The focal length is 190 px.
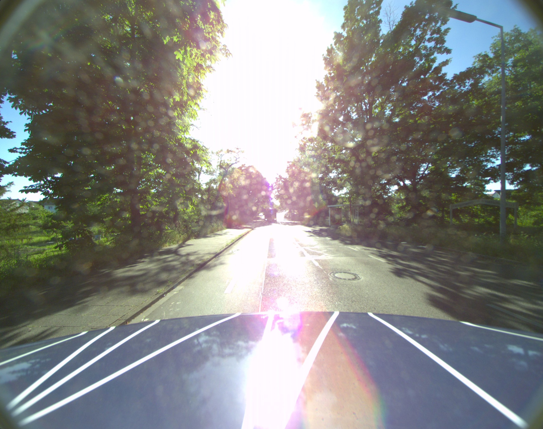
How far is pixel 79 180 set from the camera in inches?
287

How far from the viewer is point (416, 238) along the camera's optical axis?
9289mm

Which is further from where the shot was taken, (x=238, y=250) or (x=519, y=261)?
(x=238, y=250)

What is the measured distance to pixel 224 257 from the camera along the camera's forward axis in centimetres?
770

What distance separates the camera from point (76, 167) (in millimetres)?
7266

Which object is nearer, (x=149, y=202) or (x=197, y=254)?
(x=197, y=254)

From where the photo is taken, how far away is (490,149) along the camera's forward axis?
13.8 metres

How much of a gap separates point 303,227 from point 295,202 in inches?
1227

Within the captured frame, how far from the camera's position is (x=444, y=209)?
22.1 m

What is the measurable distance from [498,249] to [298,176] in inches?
1057

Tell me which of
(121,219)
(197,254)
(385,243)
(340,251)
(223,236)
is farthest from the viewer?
(223,236)

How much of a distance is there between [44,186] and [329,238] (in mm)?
14079

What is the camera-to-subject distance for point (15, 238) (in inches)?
329

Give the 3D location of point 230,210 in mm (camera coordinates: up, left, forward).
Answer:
(1195, 8860, 39843)

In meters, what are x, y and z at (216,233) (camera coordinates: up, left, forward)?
(-1.47, 4.80, 16.19)

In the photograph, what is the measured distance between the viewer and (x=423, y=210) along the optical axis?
2026 centimetres

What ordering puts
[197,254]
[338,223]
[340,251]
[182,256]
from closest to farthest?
[182,256]
[197,254]
[340,251]
[338,223]

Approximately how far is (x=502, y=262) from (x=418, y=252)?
2.45 meters

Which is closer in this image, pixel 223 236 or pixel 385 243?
pixel 385 243

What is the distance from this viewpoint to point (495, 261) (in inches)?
235

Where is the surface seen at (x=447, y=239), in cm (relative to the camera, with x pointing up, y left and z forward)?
(-101, -768, 836)

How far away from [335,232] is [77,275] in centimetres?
1466

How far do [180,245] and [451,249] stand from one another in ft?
40.8
